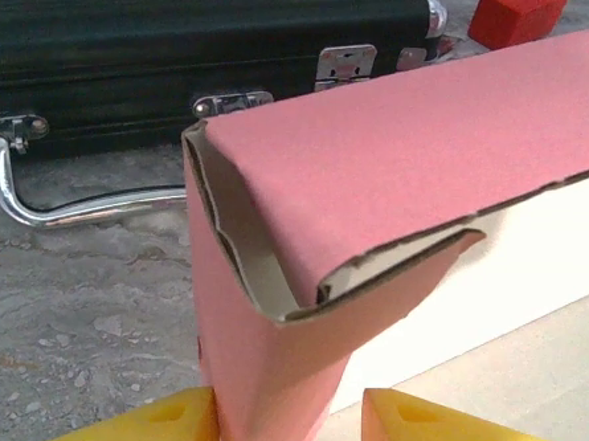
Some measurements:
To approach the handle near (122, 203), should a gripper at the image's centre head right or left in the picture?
Left.
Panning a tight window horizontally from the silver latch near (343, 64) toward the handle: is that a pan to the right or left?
Left.
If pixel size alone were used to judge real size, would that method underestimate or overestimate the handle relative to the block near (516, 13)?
Overestimate.
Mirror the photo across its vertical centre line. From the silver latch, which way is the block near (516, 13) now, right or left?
Left.
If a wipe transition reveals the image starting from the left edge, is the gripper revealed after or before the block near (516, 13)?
Before.
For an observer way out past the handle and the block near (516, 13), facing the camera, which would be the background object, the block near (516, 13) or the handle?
The handle.
